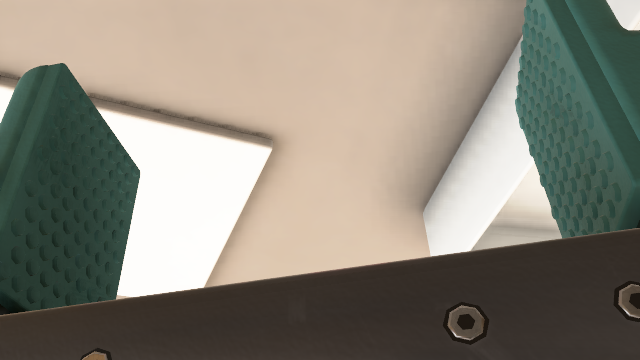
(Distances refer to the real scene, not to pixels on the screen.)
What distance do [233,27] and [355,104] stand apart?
70 millimetres

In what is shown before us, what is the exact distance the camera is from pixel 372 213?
34.8 cm

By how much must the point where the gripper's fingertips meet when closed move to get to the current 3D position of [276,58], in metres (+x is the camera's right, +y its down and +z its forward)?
(-0.016, -0.032, 0.123)

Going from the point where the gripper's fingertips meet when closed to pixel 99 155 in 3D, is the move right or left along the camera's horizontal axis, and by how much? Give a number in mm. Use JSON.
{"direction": "left", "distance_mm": 46}

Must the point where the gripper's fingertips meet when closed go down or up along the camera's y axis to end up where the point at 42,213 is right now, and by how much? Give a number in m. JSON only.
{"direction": "down", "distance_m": 0.027}

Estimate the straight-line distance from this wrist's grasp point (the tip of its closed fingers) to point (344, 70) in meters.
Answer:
0.134

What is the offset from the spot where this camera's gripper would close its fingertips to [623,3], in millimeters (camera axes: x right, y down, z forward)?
(100, -35, 54)

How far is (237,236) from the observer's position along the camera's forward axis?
0.362m

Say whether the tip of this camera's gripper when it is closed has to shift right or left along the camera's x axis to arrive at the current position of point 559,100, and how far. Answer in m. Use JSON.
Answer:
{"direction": "right", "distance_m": 0.046}

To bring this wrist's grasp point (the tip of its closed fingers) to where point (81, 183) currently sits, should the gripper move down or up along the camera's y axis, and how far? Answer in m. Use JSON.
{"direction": "down", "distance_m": 0.022}

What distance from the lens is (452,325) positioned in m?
0.062

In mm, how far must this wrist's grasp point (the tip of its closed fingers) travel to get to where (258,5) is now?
115

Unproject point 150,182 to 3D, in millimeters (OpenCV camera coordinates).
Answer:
(-90, 1, 303)

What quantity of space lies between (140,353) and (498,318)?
0.135 feet

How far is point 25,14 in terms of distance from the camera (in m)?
0.230

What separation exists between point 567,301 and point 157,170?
0.260 meters

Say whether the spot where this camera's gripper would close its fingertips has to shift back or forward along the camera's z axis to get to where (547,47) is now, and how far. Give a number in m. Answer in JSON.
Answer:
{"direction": "back", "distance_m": 0.027}

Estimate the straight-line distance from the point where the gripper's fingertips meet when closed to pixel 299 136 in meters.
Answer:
0.163

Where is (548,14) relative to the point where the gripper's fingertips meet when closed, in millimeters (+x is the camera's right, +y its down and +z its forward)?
(44, -8, -28)

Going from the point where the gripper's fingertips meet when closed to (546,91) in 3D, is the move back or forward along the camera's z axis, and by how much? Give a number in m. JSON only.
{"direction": "back", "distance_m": 0.020}
